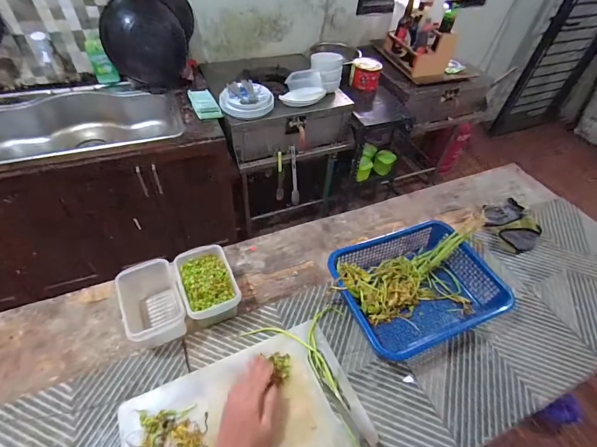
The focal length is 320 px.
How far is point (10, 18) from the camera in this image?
1.261m

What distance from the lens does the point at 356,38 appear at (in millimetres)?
1804

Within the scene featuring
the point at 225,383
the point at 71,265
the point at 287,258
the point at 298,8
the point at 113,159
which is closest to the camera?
the point at 225,383

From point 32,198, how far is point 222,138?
28.74 inches

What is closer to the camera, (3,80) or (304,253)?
(304,253)

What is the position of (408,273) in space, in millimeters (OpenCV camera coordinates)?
(256, 116, 750)

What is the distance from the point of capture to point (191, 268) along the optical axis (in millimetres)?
686

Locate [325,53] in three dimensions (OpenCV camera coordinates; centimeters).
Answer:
(12.0, -75.1, 142.8)

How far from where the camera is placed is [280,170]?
58.61 inches

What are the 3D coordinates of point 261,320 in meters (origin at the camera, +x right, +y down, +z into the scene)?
(-0.080, 0.211, 0.701)

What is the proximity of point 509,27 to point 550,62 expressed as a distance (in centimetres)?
35.5

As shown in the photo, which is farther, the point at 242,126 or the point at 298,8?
the point at 298,8

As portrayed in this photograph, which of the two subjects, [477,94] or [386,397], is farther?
[477,94]

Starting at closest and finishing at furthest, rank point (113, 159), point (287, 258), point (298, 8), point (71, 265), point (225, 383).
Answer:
point (225, 383)
point (287, 258)
point (113, 159)
point (71, 265)
point (298, 8)

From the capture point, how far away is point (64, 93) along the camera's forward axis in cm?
144.9

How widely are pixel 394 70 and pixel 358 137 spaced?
0.474 metres

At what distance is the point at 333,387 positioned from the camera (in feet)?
2.004

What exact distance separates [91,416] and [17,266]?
1.101 m

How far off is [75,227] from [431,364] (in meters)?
1.336

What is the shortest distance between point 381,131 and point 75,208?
1.416 m

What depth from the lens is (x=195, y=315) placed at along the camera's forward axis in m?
0.618

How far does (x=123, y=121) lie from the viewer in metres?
1.630

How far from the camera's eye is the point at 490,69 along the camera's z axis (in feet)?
7.685
